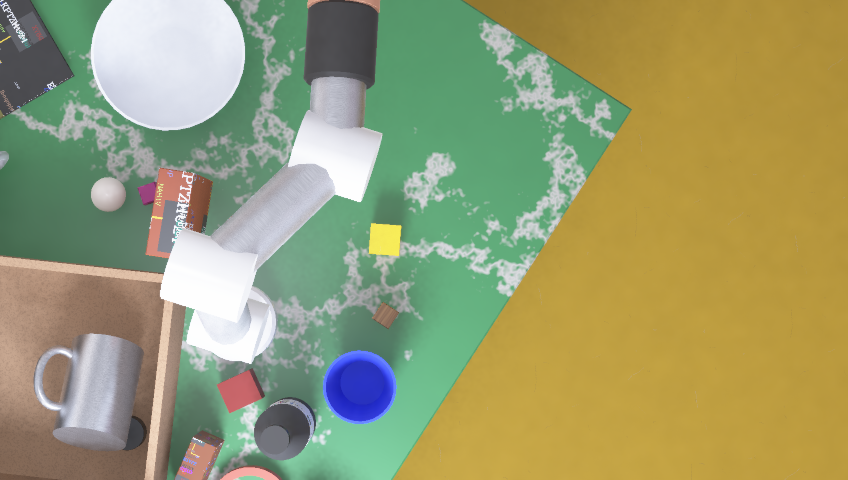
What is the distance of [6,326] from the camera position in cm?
220.1

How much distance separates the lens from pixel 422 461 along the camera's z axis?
2.825 m

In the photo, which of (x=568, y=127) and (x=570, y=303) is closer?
(x=568, y=127)

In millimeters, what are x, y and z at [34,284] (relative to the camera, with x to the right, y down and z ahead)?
(-452, 52, 2202)

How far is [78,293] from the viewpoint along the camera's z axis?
220.2cm

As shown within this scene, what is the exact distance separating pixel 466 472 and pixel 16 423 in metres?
0.834

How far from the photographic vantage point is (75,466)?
219.8 cm

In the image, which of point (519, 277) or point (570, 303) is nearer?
point (519, 277)

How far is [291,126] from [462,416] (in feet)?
2.502

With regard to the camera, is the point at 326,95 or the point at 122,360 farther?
the point at 122,360

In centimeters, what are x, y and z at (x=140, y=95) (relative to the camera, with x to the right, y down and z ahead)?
(-32.8, -16.7, 219.8)

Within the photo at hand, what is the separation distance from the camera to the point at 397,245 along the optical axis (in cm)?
217.1

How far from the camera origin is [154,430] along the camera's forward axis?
81.96 inches

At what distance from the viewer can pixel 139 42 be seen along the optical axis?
2206 millimetres

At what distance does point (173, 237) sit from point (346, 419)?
283 mm

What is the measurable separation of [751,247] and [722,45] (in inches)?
12.00

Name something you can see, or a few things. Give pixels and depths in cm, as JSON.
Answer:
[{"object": "block", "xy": [385, 239], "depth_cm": 217.2}, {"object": "bottle", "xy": [285, 428], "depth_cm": 198.4}]

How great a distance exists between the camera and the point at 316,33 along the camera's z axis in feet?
5.841
